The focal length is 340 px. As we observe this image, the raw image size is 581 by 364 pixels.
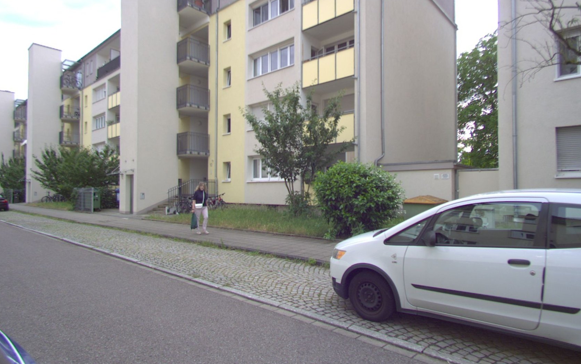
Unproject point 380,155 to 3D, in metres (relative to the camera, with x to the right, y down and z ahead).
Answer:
(3.95, -1.12, 15.08)

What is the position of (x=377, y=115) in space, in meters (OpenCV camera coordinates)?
(3.81, -2.83, 15.02)

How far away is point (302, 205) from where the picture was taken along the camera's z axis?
41.3ft

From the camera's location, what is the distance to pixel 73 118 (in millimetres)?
37354

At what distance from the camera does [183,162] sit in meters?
23.6

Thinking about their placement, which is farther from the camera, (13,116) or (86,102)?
(13,116)

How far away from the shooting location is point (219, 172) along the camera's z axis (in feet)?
68.0

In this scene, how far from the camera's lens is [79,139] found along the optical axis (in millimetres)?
37619

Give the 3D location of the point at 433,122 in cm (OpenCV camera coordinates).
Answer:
(833, -338, 2005)

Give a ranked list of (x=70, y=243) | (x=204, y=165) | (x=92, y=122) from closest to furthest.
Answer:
(x=70, y=243) < (x=204, y=165) < (x=92, y=122)

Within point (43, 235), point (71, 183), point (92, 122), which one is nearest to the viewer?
point (43, 235)

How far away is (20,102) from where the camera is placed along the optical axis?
175ft

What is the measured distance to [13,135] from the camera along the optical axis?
173 ft

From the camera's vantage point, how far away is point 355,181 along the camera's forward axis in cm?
887

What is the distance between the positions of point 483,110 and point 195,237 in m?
32.0

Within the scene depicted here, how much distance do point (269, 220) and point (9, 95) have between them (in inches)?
2364

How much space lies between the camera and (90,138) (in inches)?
1405

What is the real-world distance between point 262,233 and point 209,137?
12277 mm

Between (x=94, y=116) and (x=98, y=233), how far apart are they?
26822 mm

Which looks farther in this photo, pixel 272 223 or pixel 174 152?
pixel 174 152

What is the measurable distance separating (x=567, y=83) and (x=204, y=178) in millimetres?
19894

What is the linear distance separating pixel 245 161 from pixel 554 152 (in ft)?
45.0

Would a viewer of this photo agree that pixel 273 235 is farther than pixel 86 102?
No
